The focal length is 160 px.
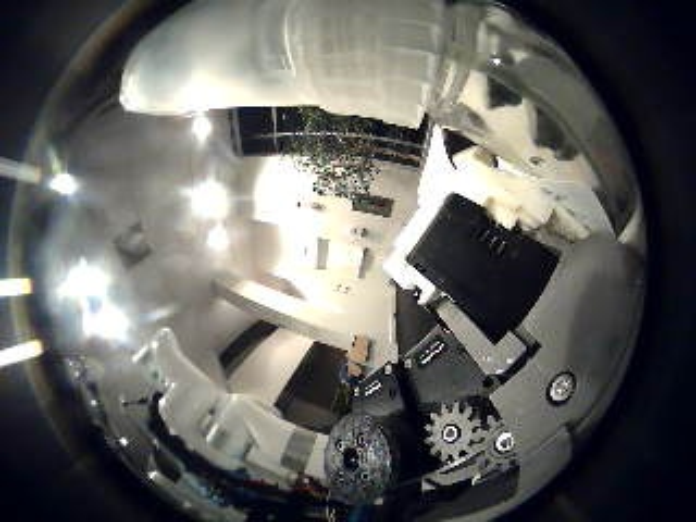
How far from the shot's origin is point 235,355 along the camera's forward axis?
11.981 ft

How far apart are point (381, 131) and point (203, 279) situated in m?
4.78

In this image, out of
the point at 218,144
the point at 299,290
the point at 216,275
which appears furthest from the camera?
the point at 299,290

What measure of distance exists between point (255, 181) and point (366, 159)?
2.66m

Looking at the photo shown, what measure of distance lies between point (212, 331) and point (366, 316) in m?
3.85

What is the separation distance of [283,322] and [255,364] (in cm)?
193.2

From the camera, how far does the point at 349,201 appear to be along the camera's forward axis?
9.634ft

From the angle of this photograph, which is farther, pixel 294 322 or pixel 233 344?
pixel 233 344

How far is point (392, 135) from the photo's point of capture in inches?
101.01

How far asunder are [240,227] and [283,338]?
3.35 meters

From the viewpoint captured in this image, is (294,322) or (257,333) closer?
(294,322)

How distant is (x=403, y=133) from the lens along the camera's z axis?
8.253 ft

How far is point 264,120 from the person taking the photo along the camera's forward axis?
270.3 cm

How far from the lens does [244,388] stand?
2859mm

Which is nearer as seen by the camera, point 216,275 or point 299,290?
point 216,275

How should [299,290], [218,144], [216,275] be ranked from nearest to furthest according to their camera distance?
[218,144] < [216,275] < [299,290]

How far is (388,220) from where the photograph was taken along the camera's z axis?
2.92m

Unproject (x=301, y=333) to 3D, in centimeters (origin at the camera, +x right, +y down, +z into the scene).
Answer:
(-88.0, 151.5, 299.9)

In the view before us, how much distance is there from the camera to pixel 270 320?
3.15 metres

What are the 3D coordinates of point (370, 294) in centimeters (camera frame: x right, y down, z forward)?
(55.6, 86.8, 367.9)

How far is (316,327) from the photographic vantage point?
2.81 m

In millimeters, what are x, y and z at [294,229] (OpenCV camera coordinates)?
(-1132, -594, 3524)

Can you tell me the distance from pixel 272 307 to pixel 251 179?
280.6 centimetres
